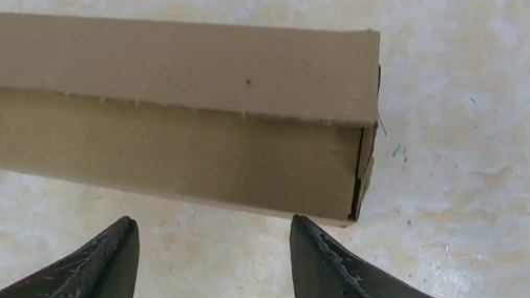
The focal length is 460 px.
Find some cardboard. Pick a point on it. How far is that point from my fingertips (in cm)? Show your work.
Where the fingertips would meet: at (213, 225), depth ≈ 14.9 cm
Cardboard: at (112, 81), depth ≈ 16.9 cm
Ahead = object depth - fingertip depth = 16.9 - 14.9 = 2.0 cm
Right of the fingertips ≈ -3.8 cm
Down from the fingertips ≈ -5.1 cm
Straight-line distance = sqrt(ahead^2 + right^2 + down^2) = sqrt(2.0^2 + (-3.8)^2 + (-5.1)^2) = 6.7 cm
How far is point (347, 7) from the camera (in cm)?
36.1
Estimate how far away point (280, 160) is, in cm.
17.7
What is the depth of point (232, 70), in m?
0.167
